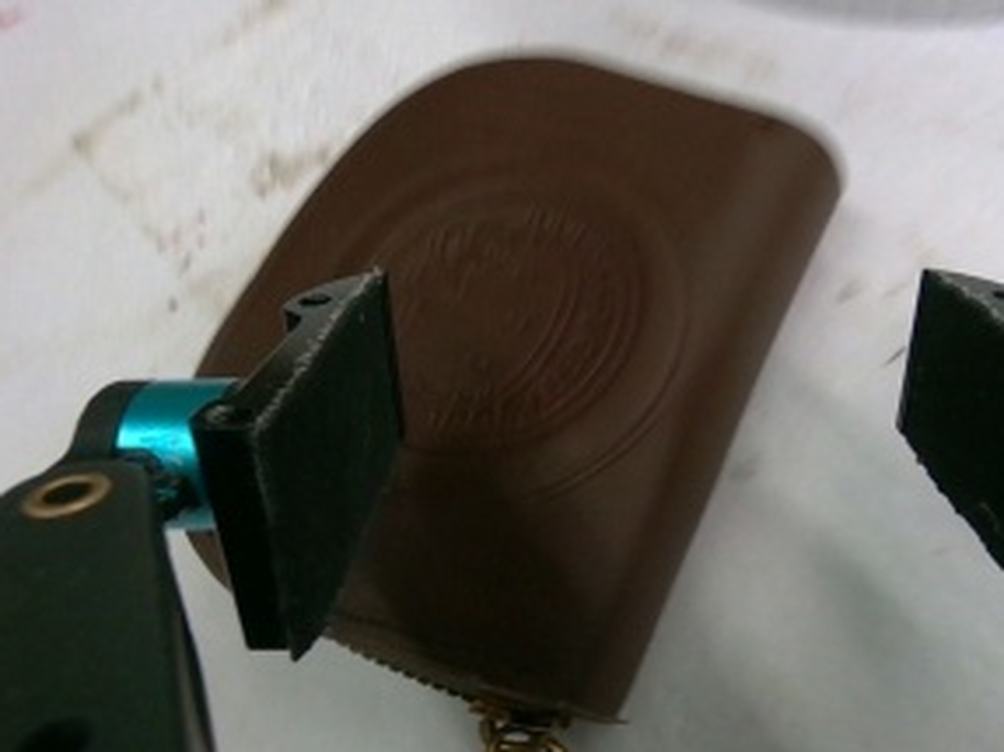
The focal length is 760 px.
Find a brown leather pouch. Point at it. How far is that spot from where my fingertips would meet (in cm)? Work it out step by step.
Where the fingertips would meet: pixel (650, 407), depth: about 11.2 cm
Brown leather pouch: pixel (582, 211), depth: about 12.4 cm
Ahead = object depth - fingertip depth = 12.4 - 11.2 = 1.2 cm
Right of the fingertips: about -1.0 cm
Down from the fingertips: about -3.1 cm
Straight-line distance = sqrt(ahead^2 + right^2 + down^2) = sqrt(1.2^2 + (-1.0)^2 + (-3.1)^2) = 3.5 cm
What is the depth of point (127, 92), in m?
0.22
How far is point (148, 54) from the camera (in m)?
0.23
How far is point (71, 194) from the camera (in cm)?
20.2
